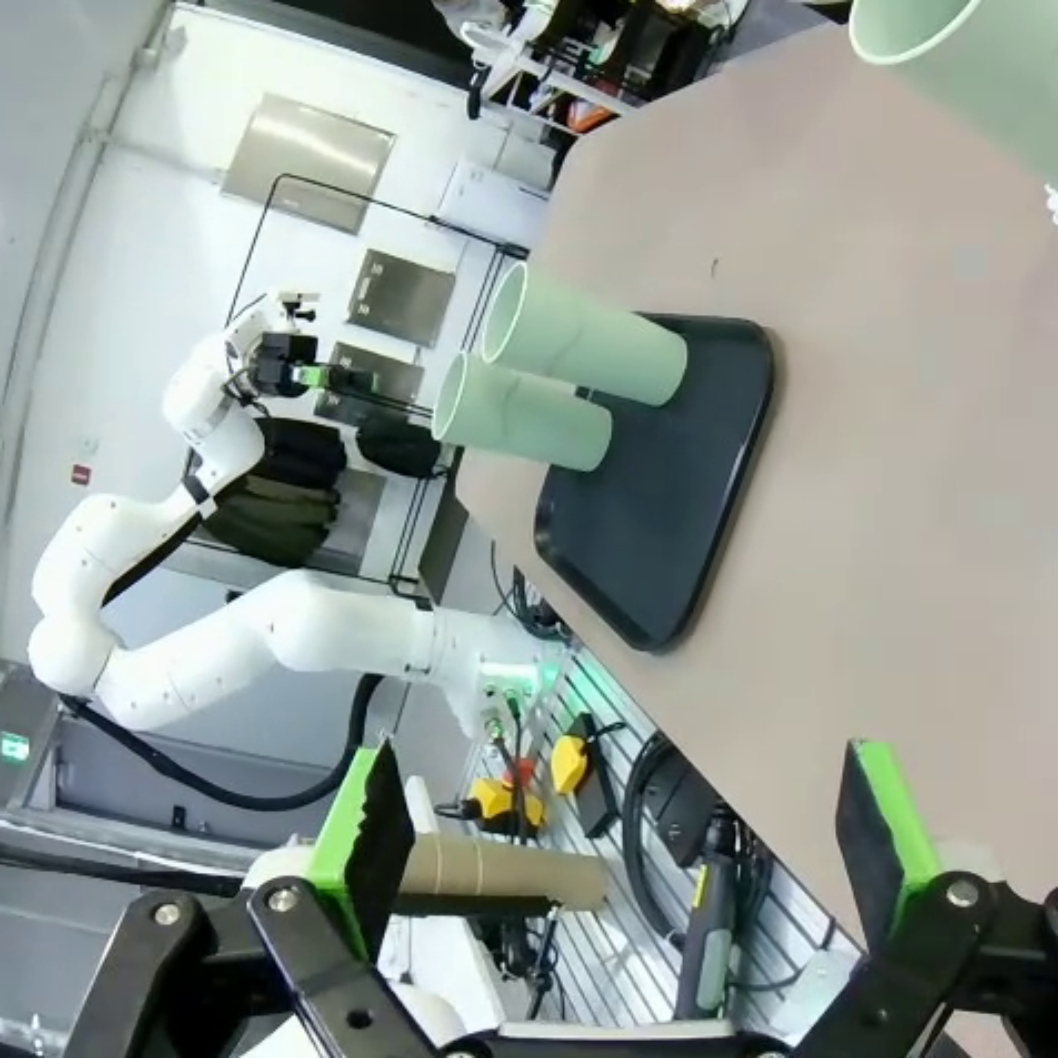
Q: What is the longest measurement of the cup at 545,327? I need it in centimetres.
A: 17.0cm, roughly.
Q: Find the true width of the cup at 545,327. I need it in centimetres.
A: 7.1cm or so.
